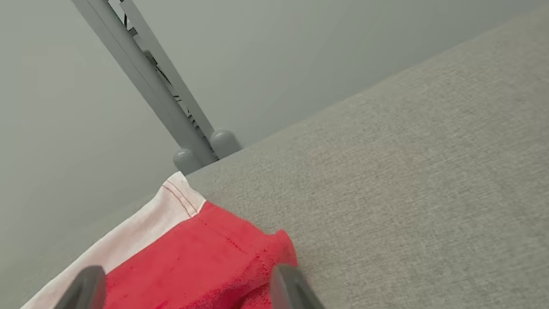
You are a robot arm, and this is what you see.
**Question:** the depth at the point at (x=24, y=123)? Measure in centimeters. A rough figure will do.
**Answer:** approximately 62 centimeters

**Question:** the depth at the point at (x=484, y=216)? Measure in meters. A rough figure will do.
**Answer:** approximately 0.19 meters

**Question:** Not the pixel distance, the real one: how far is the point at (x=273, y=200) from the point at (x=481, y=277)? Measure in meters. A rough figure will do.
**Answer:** approximately 0.13 meters

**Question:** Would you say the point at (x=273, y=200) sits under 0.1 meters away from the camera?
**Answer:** no

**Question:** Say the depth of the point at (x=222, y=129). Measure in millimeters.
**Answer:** approximately 673 millimeters

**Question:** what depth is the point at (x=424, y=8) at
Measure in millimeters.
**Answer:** approximately 609 millimeters

